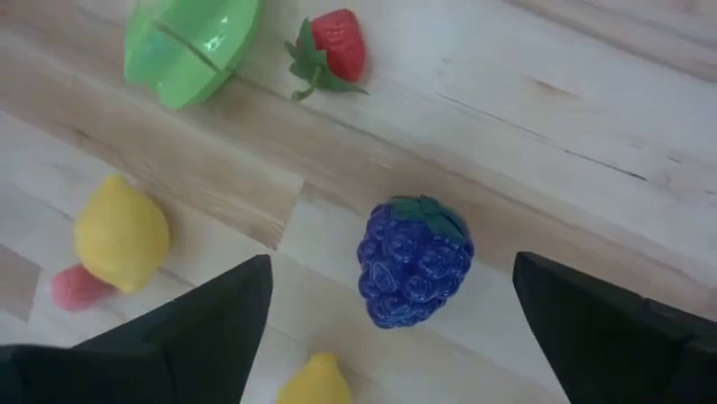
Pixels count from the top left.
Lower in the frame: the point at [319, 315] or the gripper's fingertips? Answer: the point at [319, 315]
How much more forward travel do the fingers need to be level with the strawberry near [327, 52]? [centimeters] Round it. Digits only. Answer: 7
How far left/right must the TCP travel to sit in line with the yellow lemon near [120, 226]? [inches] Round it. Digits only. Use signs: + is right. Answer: -5
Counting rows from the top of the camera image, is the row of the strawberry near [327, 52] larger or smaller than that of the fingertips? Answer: smaller
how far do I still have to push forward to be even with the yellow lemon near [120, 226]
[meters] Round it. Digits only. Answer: 0.07
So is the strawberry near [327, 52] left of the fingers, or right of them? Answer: left
